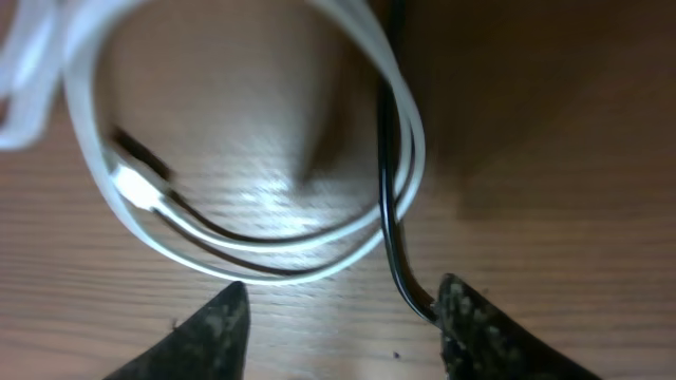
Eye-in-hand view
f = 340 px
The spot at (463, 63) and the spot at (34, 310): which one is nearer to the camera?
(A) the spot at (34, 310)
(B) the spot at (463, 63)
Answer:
(B)
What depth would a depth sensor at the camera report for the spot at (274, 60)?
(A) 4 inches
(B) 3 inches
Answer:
(A)
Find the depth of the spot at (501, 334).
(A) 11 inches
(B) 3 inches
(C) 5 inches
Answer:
(B)
